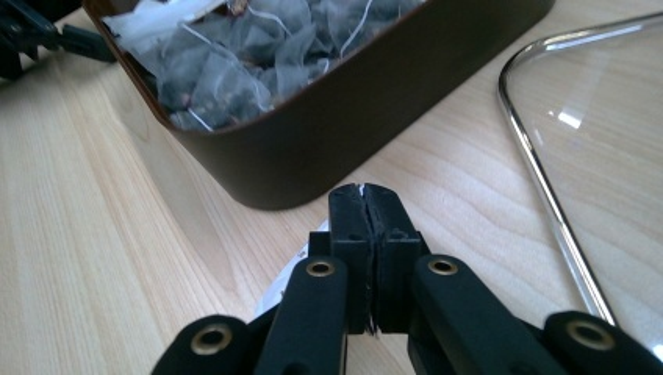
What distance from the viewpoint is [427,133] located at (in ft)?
0.60

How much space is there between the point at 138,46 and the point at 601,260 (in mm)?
265

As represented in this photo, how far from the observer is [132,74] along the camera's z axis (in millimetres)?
164

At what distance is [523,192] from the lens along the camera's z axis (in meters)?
0.15

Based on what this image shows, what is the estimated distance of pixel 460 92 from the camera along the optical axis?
191 millimetres

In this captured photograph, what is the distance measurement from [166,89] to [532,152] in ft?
0.59

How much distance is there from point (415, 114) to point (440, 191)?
0.05 m

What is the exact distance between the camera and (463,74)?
0.19 m

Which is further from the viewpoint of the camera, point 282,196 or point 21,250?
point 21,250

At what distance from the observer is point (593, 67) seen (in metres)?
0.18

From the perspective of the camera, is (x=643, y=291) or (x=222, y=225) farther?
(x=222, y=225)

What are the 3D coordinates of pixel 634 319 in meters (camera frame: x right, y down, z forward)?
(0.105, 0.046, 0.117)

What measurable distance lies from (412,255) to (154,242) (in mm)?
163

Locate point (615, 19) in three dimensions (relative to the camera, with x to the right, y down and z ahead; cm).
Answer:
(16.1, -9.5, 19.2)

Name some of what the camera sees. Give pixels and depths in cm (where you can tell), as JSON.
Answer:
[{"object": "sachet", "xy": [274, 292]}, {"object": "box wall", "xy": [352, 132], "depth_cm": 15.8}]

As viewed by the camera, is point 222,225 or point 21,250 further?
point 21,250

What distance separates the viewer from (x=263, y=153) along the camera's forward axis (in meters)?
0.14

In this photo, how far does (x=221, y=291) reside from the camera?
6.40 inches
